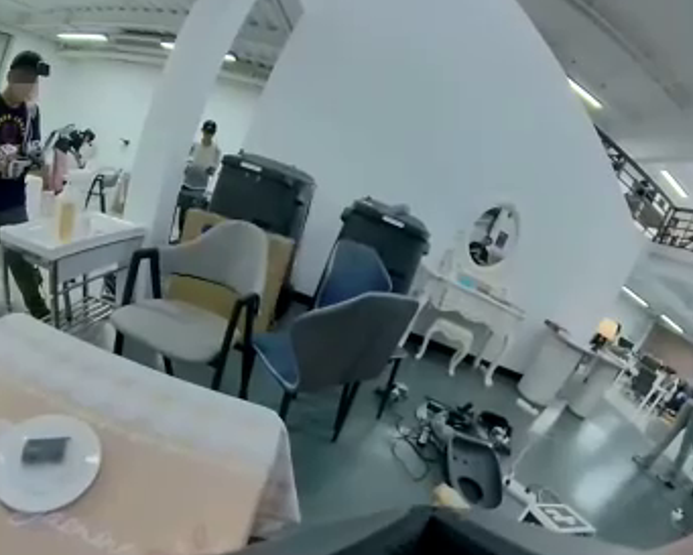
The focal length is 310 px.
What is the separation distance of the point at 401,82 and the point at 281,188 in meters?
1.35

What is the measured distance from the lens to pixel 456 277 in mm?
2462

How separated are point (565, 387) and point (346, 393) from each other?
9.114 ft

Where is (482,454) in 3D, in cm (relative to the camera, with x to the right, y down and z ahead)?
(69.7, 92.9, 132.9)

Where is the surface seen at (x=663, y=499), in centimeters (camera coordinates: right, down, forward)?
(267.3, 179.6, 126.1)

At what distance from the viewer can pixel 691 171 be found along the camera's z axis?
360.6cm

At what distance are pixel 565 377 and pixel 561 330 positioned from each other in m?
0.47

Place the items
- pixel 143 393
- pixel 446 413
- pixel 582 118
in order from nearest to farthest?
pixel 143 393 → pixel 446 413 → pixel 582 118

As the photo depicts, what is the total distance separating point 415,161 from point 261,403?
2.09 metres

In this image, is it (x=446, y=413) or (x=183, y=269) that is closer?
(x=183, y=269)

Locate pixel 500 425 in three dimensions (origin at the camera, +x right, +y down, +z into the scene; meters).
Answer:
(0.998, 0.962, 1.679)

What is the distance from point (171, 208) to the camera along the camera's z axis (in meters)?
1.93

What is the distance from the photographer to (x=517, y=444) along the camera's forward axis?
5.409ft

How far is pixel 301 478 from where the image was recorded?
106.0 cm

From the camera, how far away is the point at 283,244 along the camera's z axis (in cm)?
178.6

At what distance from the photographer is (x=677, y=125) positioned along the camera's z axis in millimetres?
3539

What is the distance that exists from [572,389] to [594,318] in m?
0.84

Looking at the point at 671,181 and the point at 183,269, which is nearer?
the point at 183,269

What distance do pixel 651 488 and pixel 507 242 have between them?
2.68m

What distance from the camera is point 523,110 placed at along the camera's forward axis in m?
2.30

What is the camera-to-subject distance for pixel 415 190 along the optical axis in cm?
251.8

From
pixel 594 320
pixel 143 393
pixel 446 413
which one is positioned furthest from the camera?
pixel 594 320

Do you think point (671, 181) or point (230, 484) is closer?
point (230, 484)
